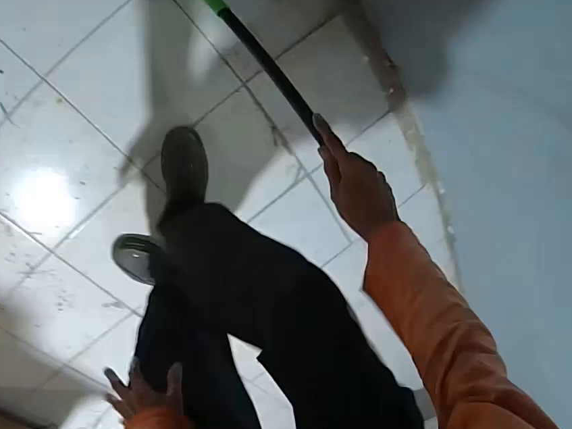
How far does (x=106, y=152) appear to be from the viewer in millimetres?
831

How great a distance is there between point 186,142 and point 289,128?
254mm

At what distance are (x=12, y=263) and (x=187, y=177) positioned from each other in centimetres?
48.6

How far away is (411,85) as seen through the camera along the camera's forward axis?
1027 mm

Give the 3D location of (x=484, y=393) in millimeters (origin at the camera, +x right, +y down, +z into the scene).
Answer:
(196, 153, 332)

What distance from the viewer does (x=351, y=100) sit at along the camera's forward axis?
3.353 feet

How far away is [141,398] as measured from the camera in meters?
0.537

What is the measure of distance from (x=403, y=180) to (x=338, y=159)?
2.320ft

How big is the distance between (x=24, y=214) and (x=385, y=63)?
37.13 inches

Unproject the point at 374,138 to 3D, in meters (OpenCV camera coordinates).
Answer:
(0.247, -0.206, 1.106)

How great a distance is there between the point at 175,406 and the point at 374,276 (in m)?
0.335

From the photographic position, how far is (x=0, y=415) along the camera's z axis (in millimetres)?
1005

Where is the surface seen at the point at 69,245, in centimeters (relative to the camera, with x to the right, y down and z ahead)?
(-51.5, 6.7, 89.9)

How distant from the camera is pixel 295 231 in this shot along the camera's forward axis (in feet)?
3.590

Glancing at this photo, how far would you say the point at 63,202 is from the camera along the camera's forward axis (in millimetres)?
838

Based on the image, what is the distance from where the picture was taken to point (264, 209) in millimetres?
1063

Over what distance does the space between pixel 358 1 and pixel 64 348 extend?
1.227 meters

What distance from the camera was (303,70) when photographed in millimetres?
944
